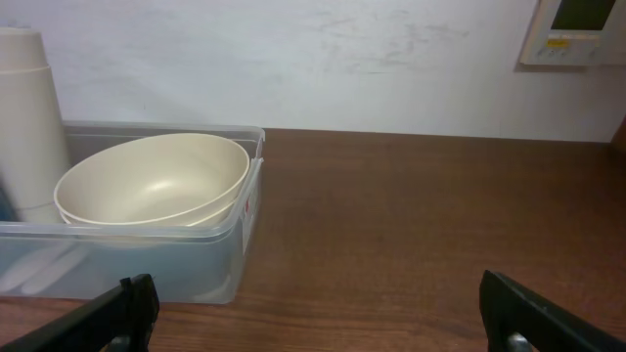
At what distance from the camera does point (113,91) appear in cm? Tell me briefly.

Looks like 61.4 cm.

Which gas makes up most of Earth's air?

Nitrogen

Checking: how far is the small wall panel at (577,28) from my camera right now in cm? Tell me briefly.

Close to 50.2 cm.

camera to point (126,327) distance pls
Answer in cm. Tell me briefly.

The camera is 8.1 cm from point (126,327).

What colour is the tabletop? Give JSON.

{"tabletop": "brown"}

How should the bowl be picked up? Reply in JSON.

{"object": "bowl", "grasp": "pinch the rim from above", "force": "gentle", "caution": "lift straight up to clear the sides of the bin"}

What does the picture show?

A clear plastic bin holding a cream bowl and a tall white cylindrical object sits on a brown wooden surface against a white wall, with two dark gripper fingers in the foreground.

